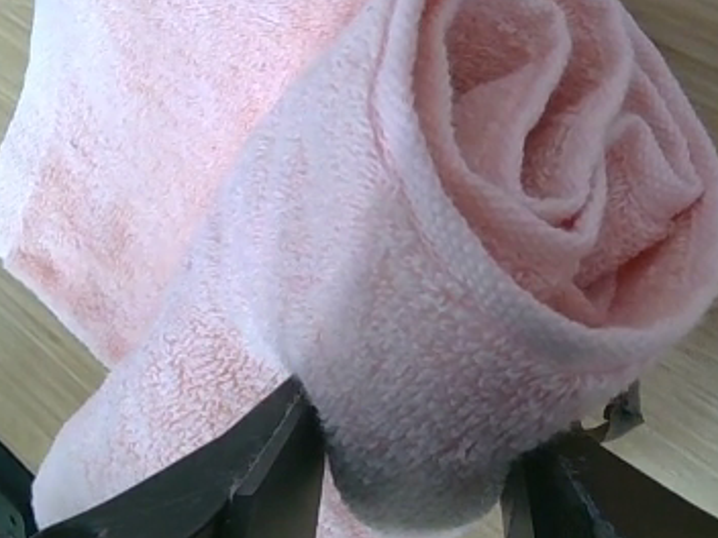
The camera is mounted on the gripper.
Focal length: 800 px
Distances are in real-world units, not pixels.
Point (x=3, y=62) and point (x=449, y=420) sit about 10 in from each other.
The distance between the lens and point (x=386, y=123) is 4 in.
Looking through the camera, point (x=702, y=217) is about 5 in away.
